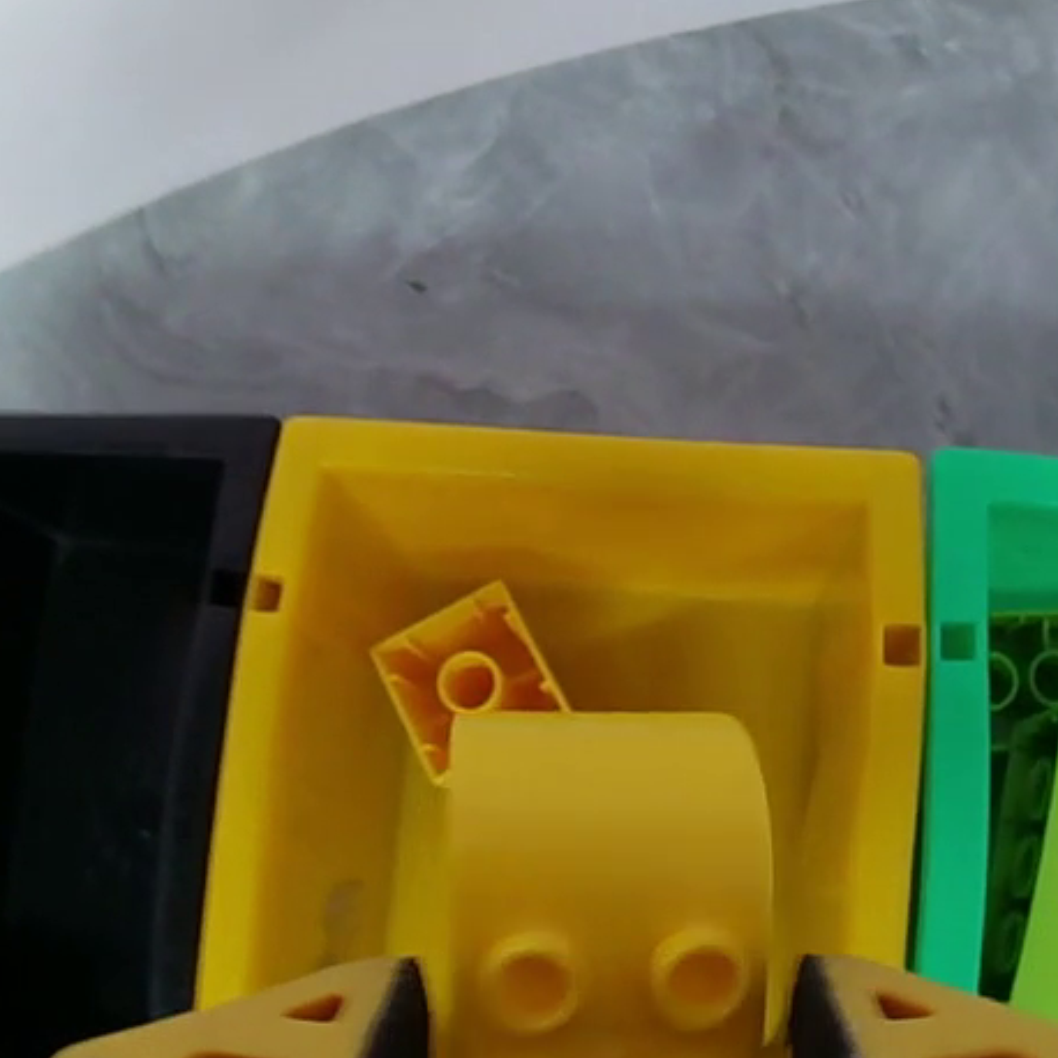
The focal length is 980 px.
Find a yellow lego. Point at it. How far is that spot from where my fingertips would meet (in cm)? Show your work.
Where the fingertips would meet: at (620, 1001), depth ≈ 9.0 cm
Yellow lego: at (470, 659), depth ≈ 19.9 cm
Ahead = object depth − fingertip depth = 19.9 − 9.0 = 10.9 cm
Right of the fingertips ≈ -2.8 cm
Down from the fingertips ≈ -2.0 cm
Straight-line distance = √(ahead² + right² + down²) = √(10.9² + (-2.8)² + (-2.0)²) = 11.4 cm
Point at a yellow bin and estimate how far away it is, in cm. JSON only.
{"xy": [680, 576], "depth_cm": 22.3}
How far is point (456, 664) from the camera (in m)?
0.198
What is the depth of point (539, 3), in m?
0.274
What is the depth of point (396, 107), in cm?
29.9
